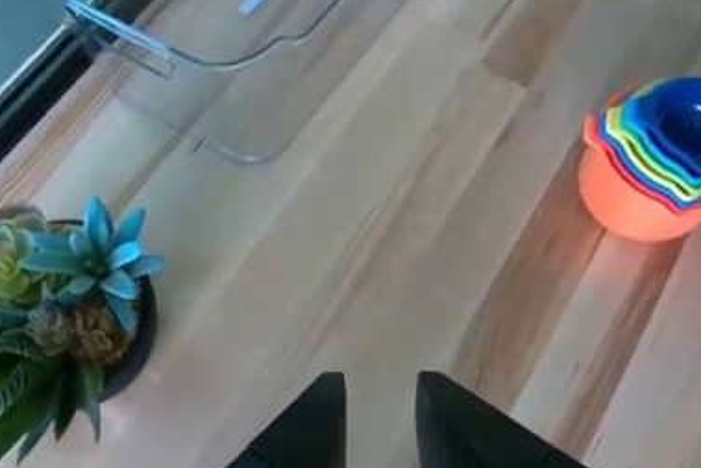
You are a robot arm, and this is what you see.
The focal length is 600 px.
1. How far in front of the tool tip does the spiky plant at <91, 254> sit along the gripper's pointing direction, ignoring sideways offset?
about 6.5 inches
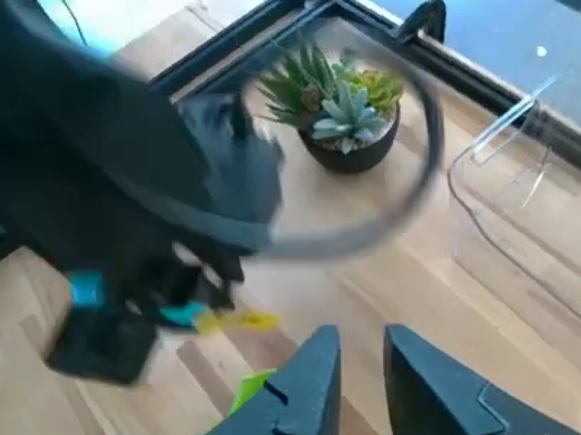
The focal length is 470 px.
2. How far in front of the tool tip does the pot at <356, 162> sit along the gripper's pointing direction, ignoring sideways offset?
about 14.5 inches
